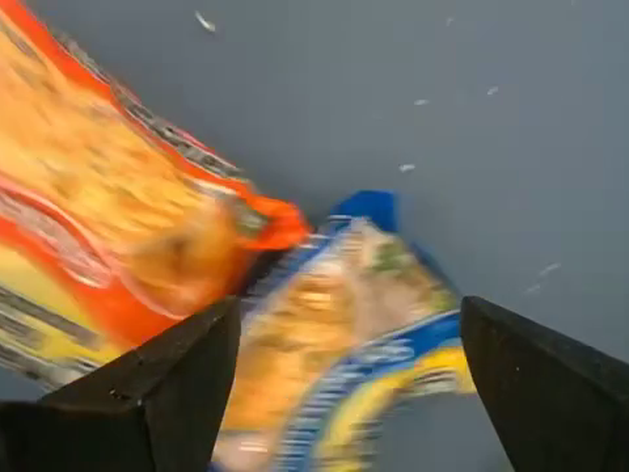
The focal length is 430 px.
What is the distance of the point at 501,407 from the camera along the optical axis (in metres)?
0.087

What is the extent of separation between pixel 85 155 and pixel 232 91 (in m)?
0.056

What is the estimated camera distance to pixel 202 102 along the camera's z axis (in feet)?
0.502

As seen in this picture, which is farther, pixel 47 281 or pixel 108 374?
pixel 47 281

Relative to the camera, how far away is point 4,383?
0.522 feet

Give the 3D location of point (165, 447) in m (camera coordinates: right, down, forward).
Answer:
(-0.023, 0.033, 0.065)

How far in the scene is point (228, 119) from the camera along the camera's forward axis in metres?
0.156

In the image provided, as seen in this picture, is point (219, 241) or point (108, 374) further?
point (219, 241)

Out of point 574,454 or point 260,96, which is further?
point 260,96

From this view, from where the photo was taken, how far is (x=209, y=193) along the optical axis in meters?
0.135

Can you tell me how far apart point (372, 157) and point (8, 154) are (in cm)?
12.1

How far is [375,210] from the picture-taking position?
0.150 metres

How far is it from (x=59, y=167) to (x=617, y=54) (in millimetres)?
219

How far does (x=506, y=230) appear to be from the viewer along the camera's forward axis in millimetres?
188

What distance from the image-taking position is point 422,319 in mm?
151

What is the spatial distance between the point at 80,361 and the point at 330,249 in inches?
3.51

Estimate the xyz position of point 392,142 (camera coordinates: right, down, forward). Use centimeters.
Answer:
(3.1, -3.7, 16.9)
